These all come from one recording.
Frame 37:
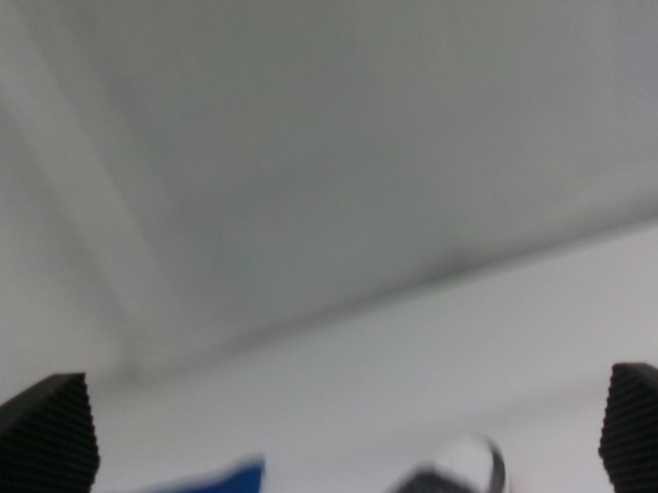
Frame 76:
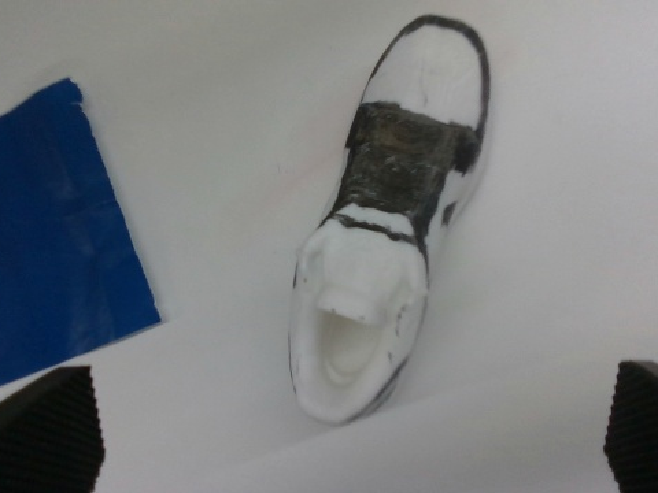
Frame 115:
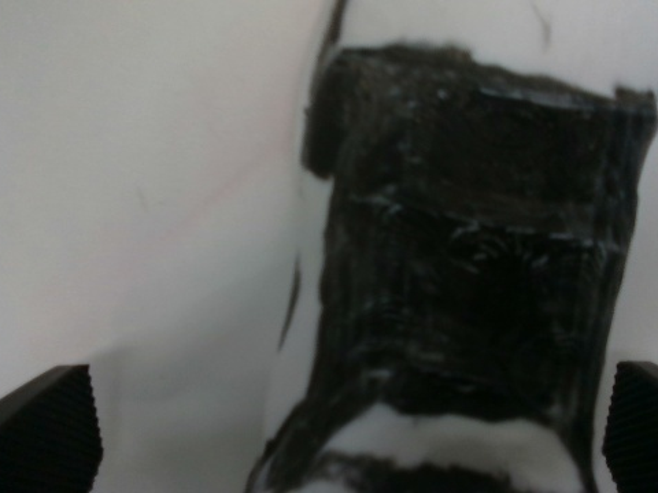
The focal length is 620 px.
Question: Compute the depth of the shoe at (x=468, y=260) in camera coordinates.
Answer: The depth is 0.090 metres.

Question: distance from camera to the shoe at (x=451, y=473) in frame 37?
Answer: I'd say 0.350 metres.

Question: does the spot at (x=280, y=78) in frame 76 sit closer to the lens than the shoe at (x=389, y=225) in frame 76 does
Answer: nope

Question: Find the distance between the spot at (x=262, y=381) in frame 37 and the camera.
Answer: Looks like 0.585 metres.

